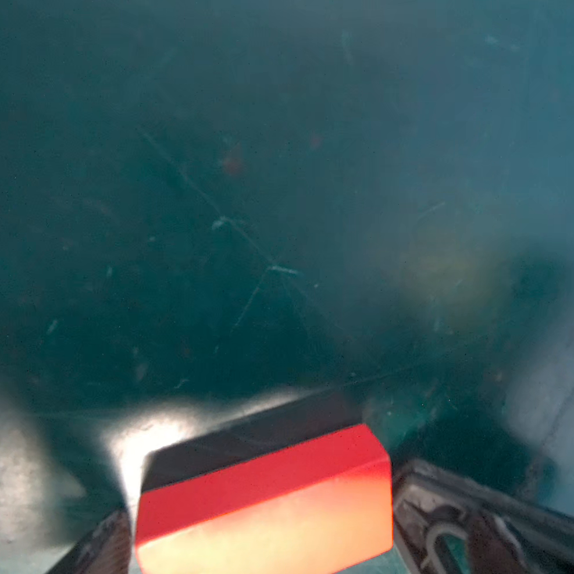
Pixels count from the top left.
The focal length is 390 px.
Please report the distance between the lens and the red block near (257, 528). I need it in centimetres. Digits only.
8.9
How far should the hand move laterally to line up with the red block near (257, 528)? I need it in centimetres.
0.9 to the left
